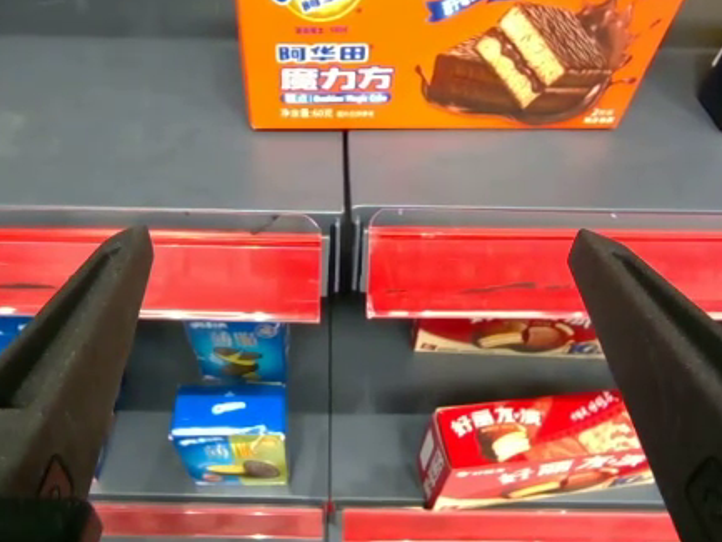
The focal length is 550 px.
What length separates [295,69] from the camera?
0.782 feet

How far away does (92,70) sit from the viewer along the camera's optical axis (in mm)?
286

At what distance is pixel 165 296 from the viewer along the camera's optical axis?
242 mm

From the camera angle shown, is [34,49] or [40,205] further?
[34,49]

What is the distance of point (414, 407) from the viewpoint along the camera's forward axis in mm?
622

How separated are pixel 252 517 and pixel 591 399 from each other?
34.9cm

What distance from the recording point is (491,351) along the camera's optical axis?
66.3 centimetres

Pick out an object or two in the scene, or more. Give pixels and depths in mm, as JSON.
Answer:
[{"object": "red price strips", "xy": [212, 272], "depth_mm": 237}]

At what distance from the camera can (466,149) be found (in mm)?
263

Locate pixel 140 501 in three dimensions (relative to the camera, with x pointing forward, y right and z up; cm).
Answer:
(52.2, -21.6, -22.6)

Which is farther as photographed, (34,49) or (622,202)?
(34,49)

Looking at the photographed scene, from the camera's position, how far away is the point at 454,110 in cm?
26.2

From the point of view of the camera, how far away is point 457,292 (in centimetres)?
25.0

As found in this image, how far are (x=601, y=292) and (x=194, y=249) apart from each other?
6.55 inches

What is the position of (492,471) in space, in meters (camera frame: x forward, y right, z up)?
(0.493, 0.116, -0.177)

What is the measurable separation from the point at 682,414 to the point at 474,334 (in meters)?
0.557

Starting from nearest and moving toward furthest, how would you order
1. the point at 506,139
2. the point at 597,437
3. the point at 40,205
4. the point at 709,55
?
the point at 40,205, the point at 506,139, the point at 709,55, the point at 597,437
